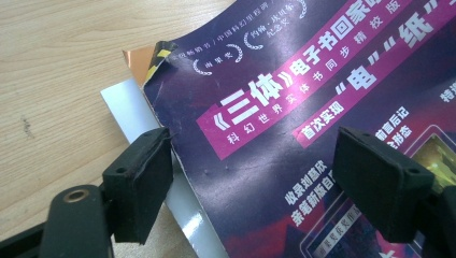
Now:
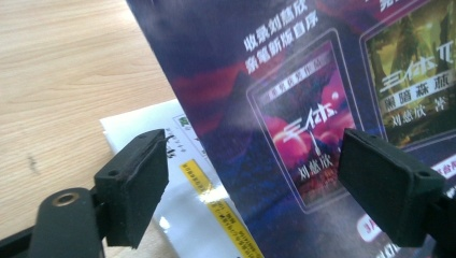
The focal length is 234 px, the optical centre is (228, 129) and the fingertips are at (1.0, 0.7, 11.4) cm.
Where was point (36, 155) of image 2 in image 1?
[30, 117]
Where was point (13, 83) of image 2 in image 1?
[4, 41]
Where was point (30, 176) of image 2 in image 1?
[24, 140]
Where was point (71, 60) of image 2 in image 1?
[66, 15]
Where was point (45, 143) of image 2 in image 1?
[40, 104]
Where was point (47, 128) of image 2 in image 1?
[42, 88]
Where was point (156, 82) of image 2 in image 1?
[160, 37]
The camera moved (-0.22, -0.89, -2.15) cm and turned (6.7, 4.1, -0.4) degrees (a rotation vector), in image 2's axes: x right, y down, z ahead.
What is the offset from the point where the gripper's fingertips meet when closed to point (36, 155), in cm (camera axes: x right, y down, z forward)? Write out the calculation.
Match in image 1: (30, 117)
Lens distortion: small
Corrected for the turn = (30, 117) rotated by (-6.7, -4.1, 0.4) degrees = (-1, 143)
Shift in x = -1 − 36 = -37 px
Pixels from centre = -1 − 228 = -229 px
Depth = (focal length × move right − pixels from centre × move ahead) ÷ shift = (234 × (-0.22) − (-229) × (-2.15)) ÷ (-37) = (-51.48 − 492.35) ÷ (-37) = -543.83 ÷ (-37) = 14.7 cm
Right of the camera ≈ -12.2 cm
Down from the camera ≈ 1.7 cm
Offset = (right, down, depth) − fingertips = (-12.2, 1.7, 14.7) − (1.0, 0.7, 11.4) = (-13.2, 1.0, 3.3) cm
Would the fingertips close on that exact spot? no
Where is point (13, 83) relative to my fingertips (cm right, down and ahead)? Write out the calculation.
Match in image 1: (4, 41)
Lens distortion: small
Corrected for the turn = (4, 41) rotated by (-6.7, -4.1, 0.4) degrees = (-20, 64)
Shift in x = -20 − 13 = -33 px
Pixels from centre = -20 − 228 = -248 px
Depth = (focal length × move right − pixels from centre × move ahead) ÷ shift = (234 × (-0.22) − (-248) × (-2.15)) ÷ (-33) = (-51.48 − 533.2) ÷ (-33) = -584.68 ÷ (-33) = 17.7 cm
Right of the camera = (x − centre x) × depth ÷ focal length = (13 − 228) × 17.7 ÷ 234 = -16.3 cm
Down from the camera = (y − centre y) × depth ÷ focal length = (83 − 129) × 17.7 ÷ 234 = -3.5 cm
Offset = (right, down, depth) − fingertips = (-16.3, -3.5, 17.7) − (1.0, 0.7, 11.4) = (-17.3, -4.2, 6.3) cm
Would the fingertips close on that exact spot? no
